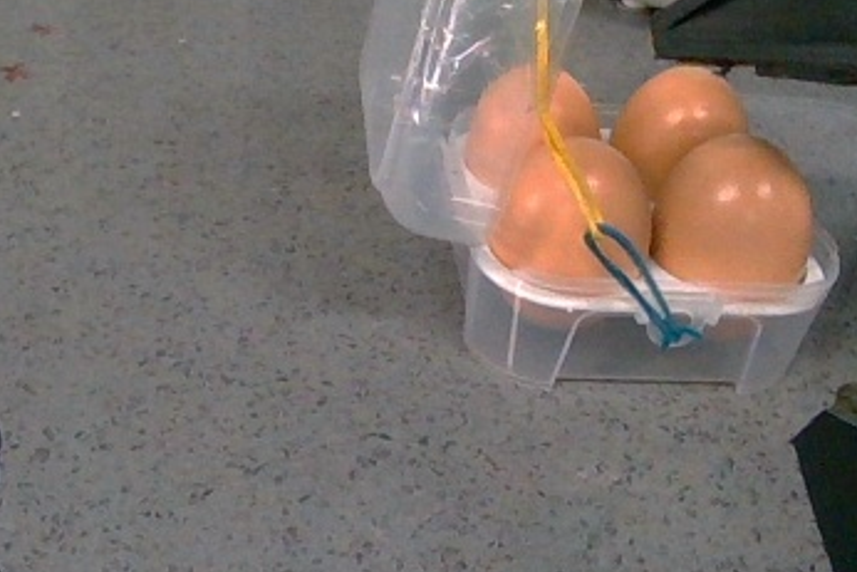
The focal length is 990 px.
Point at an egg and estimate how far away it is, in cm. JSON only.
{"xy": [734, 216], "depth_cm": 25.0}
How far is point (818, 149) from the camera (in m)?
0.417
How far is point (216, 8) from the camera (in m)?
0.505
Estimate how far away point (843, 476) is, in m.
0.095
